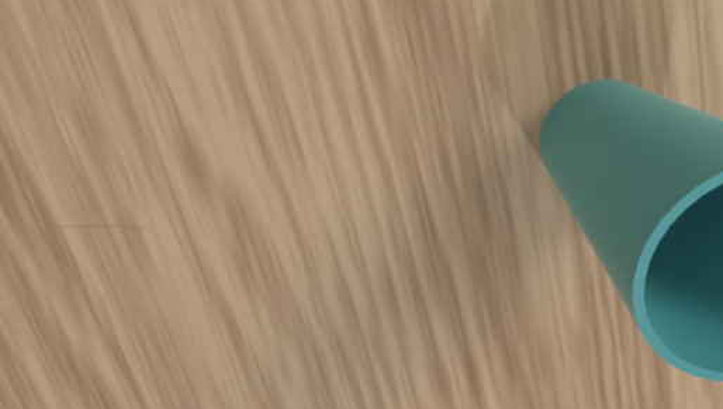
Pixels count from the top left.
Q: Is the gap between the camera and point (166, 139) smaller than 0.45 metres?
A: yep
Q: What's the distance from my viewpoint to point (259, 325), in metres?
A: 0.328 metres.
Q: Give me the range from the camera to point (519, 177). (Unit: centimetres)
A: 30.8 centimetres.
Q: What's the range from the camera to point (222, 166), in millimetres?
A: I'd say 294 millimetres.
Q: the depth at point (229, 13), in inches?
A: Point (229, 13) sits about 10.6 inches away.
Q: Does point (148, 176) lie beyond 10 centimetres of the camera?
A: yep
